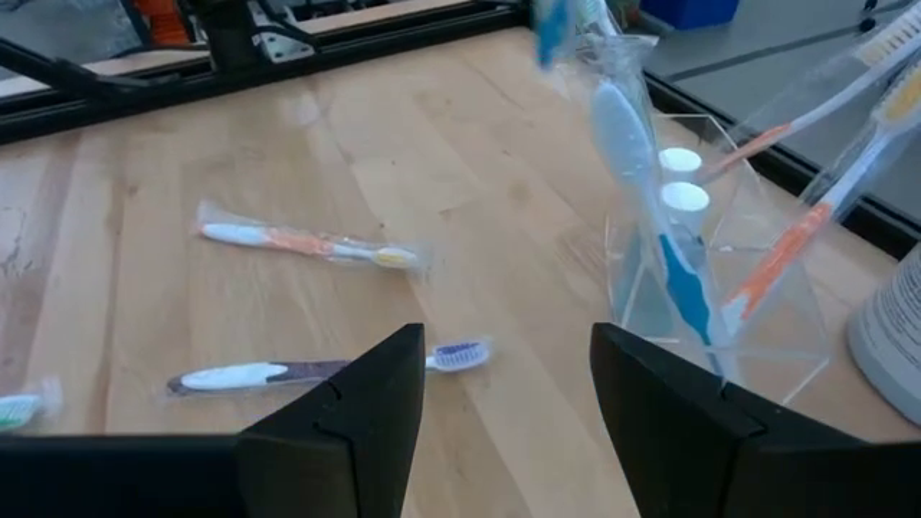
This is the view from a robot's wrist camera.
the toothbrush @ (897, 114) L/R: right
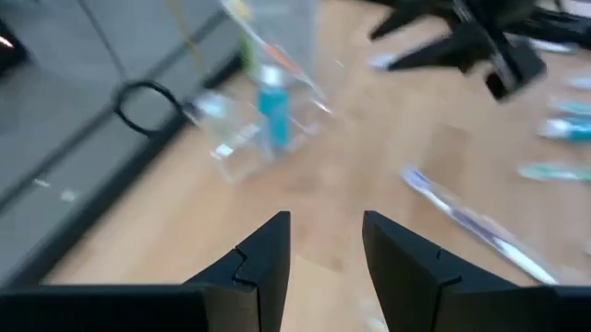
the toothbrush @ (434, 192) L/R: right
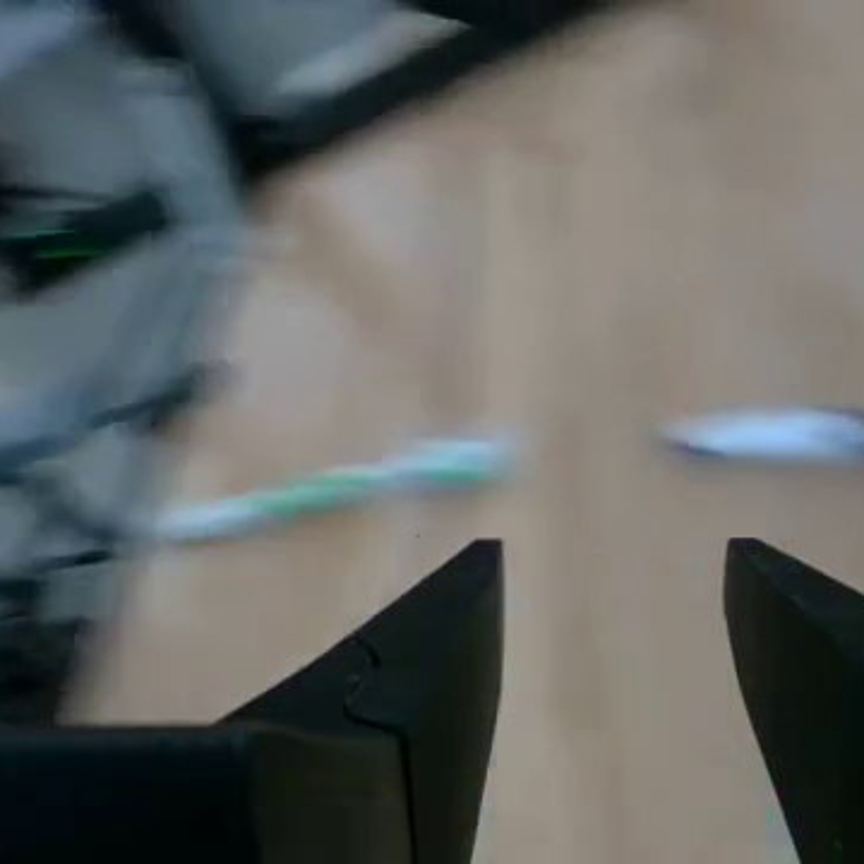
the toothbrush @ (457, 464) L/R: left
